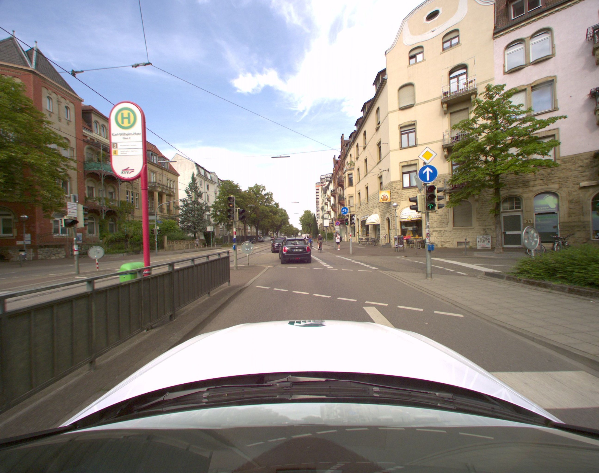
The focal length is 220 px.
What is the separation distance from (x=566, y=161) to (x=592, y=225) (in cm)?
405

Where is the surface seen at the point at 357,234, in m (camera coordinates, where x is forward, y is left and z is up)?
(33.63, -8.08, 0.17)

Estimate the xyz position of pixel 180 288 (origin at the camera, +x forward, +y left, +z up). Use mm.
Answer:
(4056, 2237, -945)

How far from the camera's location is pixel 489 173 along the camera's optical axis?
545 inches

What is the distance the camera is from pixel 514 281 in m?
6.23

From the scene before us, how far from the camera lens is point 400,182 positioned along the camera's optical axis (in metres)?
19.6

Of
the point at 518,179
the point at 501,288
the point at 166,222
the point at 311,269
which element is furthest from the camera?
the point at 166,222

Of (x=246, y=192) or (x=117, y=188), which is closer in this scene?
(x=117, y=188)

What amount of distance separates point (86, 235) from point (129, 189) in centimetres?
913

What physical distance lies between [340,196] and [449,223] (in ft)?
85.5

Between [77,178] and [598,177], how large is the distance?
42.6m

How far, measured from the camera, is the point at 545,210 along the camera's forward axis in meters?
14.6

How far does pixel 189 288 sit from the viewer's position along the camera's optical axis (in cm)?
439

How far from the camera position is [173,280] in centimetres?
386

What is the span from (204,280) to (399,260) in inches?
413

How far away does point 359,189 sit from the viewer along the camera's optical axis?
31.6 m

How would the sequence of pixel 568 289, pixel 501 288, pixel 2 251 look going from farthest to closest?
pixel 2 251 → pixel 501 288 → pixel 568 289

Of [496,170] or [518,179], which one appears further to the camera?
[518,179]

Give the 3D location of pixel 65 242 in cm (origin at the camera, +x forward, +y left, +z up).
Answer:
(2237, 2383, -76)

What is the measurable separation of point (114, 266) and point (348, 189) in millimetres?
29183

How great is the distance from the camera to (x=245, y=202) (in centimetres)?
5185

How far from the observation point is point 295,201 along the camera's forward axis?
4996 cm
